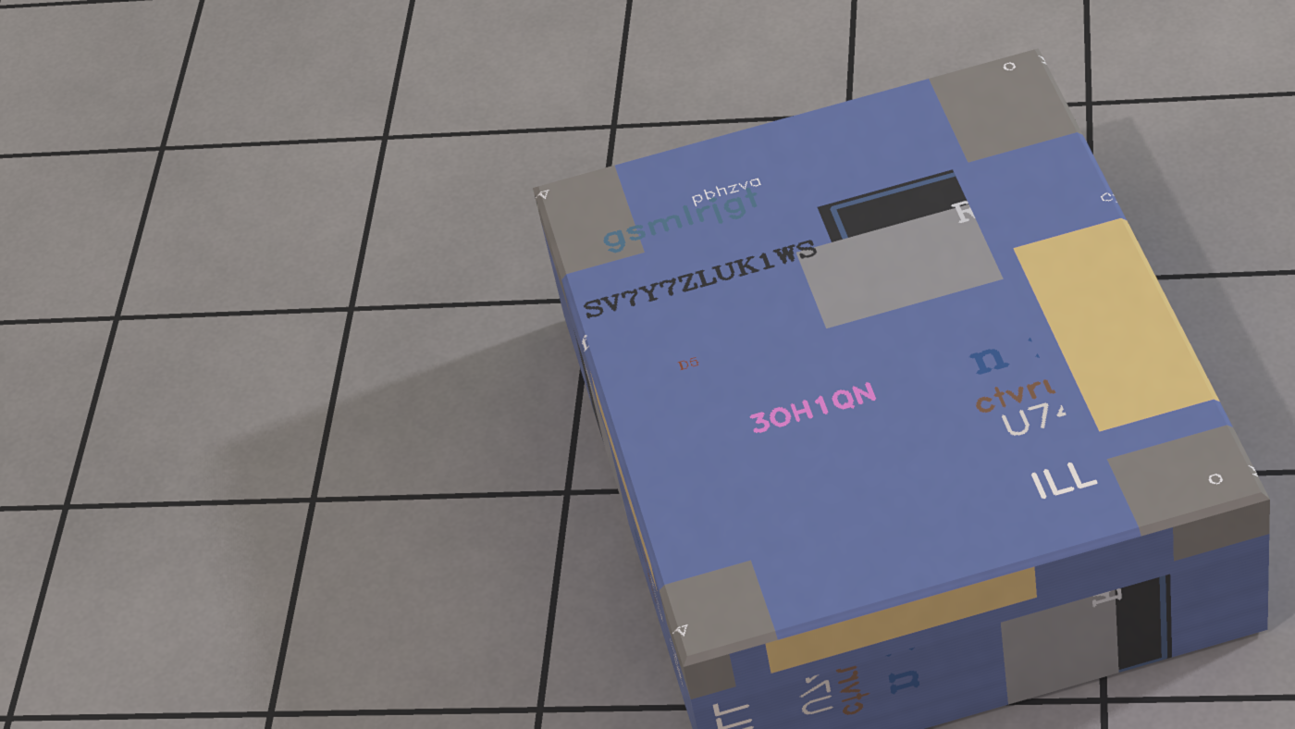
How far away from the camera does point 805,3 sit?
0.469 m

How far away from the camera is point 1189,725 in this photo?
36.9 cm

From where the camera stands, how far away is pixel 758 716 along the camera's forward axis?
1.192 feet

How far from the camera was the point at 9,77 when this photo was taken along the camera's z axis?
486 millimetres

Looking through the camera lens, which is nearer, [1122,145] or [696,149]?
[696,149]

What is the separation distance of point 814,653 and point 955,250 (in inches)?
2.50

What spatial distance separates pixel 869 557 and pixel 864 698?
0.019m

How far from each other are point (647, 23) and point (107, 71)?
0.292ft

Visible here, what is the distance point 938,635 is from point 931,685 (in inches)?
0.39

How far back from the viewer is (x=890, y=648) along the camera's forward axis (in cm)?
36.0

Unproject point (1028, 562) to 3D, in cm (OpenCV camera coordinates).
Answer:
(4.6, 2.4, 35.5)

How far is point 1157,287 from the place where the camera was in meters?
0.381

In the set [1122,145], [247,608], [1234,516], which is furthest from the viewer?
[1122,145]

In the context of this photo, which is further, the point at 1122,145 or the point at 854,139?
the point at 1122,145

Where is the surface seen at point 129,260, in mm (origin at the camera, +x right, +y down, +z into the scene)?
(-79, -16, 453)

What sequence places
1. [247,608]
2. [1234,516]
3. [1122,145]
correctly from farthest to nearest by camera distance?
[1122,145]
[247,608]
[1234,516]

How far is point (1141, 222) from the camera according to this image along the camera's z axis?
0.427 metres

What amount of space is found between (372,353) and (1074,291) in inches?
4.25

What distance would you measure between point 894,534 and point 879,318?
36mm

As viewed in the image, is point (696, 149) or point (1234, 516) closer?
point (1234, 516)

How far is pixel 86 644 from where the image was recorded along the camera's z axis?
0.404 m

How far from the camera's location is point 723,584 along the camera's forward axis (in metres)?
0.359

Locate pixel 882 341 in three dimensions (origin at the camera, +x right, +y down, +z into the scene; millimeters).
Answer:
(30, -3, 381)
